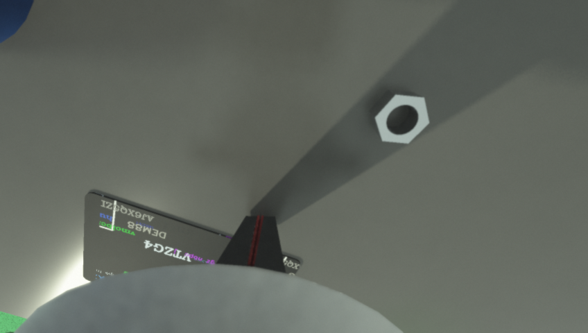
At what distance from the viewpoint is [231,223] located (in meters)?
0.094

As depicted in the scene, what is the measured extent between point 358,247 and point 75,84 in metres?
0.109

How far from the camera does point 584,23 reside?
59 mm

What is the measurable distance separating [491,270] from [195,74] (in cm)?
13.5

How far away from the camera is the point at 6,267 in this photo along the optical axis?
0.110 m

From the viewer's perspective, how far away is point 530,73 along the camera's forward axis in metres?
0.065

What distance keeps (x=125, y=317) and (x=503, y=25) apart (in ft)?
0.302

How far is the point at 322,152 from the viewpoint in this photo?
78 millimetres

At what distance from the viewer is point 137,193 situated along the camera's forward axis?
3.46 inches

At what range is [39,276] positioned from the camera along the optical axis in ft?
0.368

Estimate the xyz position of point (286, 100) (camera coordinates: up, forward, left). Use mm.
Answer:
(19, 70, 2)

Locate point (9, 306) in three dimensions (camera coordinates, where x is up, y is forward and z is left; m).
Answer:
(-0.072, 0.125, 0.146)

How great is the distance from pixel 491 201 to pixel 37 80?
0.488 feet

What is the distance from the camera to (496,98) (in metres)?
0.069
